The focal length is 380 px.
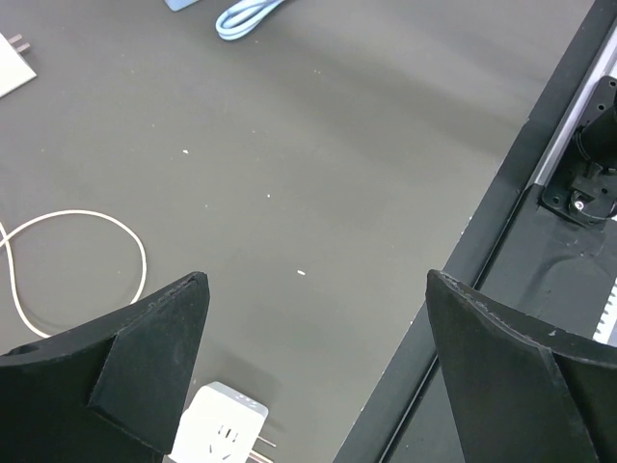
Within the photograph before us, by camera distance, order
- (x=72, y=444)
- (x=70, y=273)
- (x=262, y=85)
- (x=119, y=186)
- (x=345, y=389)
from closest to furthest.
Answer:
1. (x=72, y=444)
2. (x=345, y=389)
3. (x=70, y=273)
4. (x=119, y=186)
5. (x=262, y=85)

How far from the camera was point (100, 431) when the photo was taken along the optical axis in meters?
0.077

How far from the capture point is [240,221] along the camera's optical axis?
1.294 ft

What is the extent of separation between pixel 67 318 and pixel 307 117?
12.75 inches

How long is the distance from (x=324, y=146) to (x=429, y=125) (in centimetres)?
12.6

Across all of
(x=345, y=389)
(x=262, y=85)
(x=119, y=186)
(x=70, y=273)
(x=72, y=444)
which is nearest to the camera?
(x=72, y=444)

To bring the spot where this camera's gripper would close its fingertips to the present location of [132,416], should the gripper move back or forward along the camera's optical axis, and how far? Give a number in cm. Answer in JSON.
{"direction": "back", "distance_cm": 6.0}

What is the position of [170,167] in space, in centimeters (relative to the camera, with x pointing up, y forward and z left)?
(7.1, 41.0, 15.7)

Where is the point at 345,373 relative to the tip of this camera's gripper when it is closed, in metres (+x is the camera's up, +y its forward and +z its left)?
(-0.114, 0.205, -0.029)

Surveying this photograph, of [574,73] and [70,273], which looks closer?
[70,273]

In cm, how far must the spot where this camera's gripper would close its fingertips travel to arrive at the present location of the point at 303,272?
23.3

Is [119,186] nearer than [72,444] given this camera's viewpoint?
No

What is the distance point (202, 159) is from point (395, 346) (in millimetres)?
282

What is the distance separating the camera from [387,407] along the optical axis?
1.150 feet

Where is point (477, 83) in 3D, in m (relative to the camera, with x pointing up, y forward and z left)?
(0.181, 0.456, -0.200)

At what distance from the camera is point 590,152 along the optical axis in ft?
1.346

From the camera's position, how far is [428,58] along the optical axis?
0.464m

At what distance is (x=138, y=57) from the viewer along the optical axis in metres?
0.451

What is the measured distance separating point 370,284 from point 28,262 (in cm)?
34.5

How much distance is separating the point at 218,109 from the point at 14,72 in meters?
0.234

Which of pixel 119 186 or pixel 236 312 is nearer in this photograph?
pixel 236 312

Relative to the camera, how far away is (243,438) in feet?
0.934

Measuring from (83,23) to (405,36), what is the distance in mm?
404

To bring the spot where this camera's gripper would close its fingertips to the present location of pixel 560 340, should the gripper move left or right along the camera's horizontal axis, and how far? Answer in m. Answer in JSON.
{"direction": "right", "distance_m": 0.052}

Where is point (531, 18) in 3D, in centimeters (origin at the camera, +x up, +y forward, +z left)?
(28.0, 49.0, -28.7)

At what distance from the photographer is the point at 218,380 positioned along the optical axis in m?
0.349

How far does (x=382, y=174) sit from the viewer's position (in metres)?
0.416
